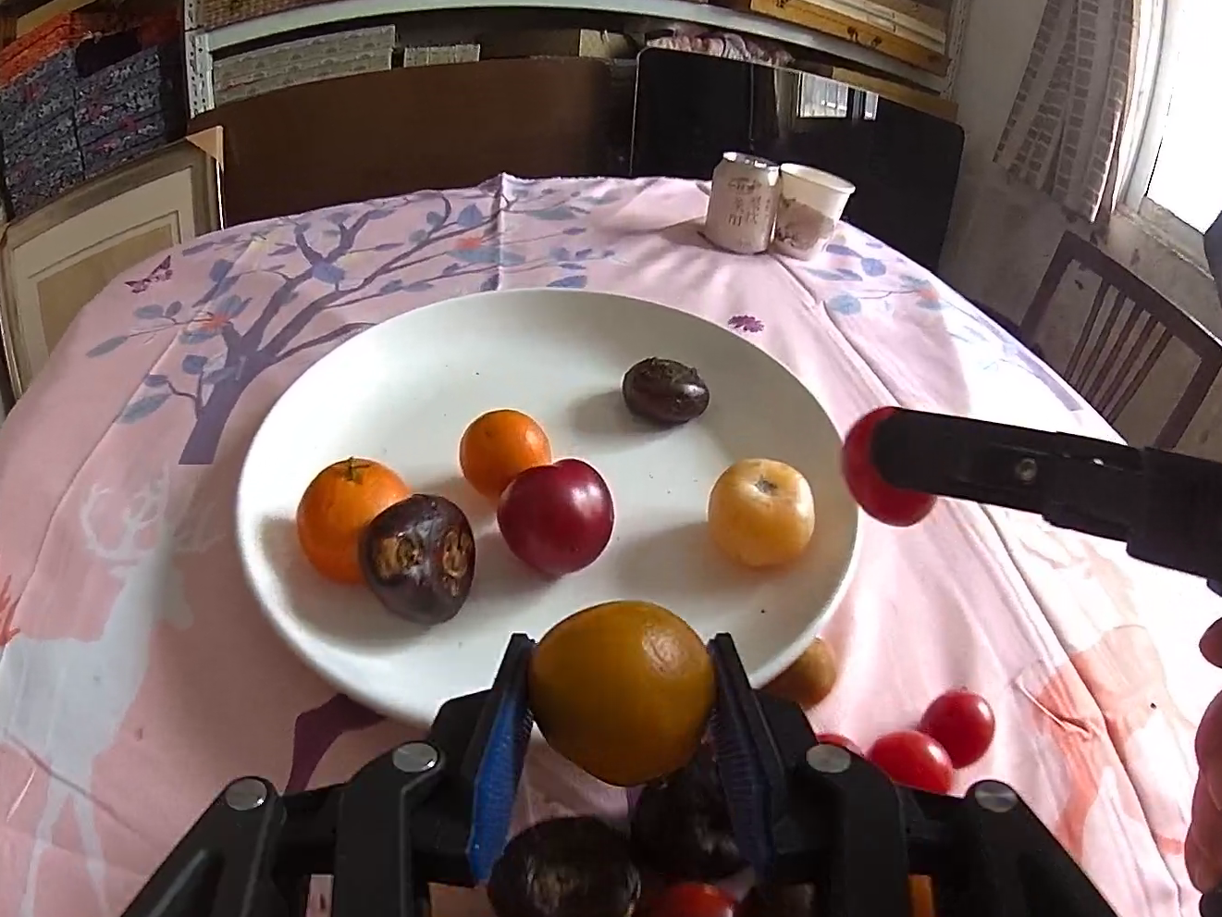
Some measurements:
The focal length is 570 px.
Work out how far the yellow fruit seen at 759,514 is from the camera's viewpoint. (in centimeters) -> Its depth is about 20.0 cm.
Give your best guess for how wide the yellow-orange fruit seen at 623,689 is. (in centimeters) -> Looks like 3.5 cm.
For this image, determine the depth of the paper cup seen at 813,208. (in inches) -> About 17.9 in.
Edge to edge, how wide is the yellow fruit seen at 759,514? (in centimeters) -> About 4.1 cm.
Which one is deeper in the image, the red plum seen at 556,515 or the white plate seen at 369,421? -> The white plate sits farther back.
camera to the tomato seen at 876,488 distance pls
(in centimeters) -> The camera is 13.0 cm from the tomato seen at 876,488.
